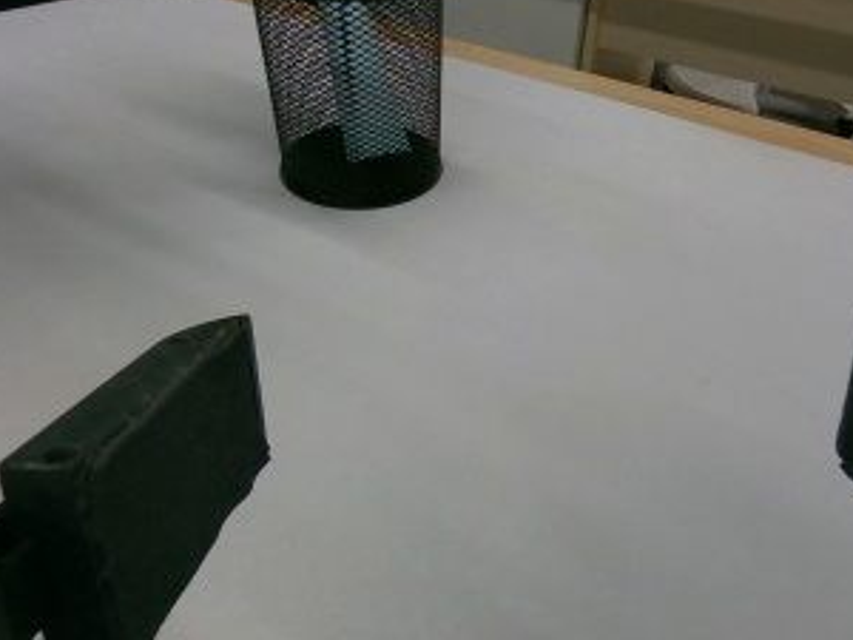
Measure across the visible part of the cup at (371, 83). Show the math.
Physical size ≈ 7.5 cm
Endpoints: (268, 83), (439, 83)
Size in the image = 439 - 268 = 171 px
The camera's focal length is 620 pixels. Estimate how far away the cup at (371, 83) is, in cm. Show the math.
Depth = focal length * physical size / size in the image = 620 * 7.5 / 171 = 27.2 cm
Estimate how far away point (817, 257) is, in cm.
28.5
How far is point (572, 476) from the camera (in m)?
0.19
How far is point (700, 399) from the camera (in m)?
0.21
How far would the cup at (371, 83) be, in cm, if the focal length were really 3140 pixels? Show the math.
Depth = focal length * physical size / size in the image = 3140 * 7.5 / 171 = 137.7 cm
